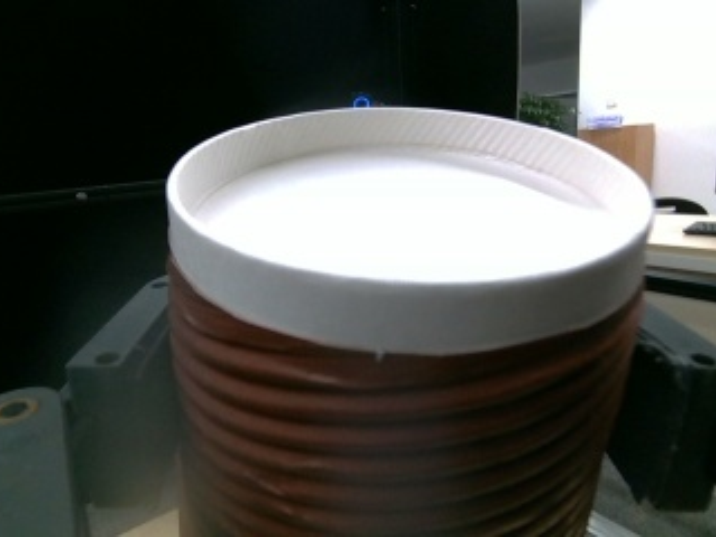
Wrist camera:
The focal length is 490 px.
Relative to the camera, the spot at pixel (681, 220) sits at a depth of 1.72 meters.
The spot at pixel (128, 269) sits 1.25 meters from the camera.
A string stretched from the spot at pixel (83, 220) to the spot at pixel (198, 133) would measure 0.38 meters.
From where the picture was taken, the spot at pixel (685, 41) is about 3.66 meters away.
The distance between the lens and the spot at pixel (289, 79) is 1.45 meters.
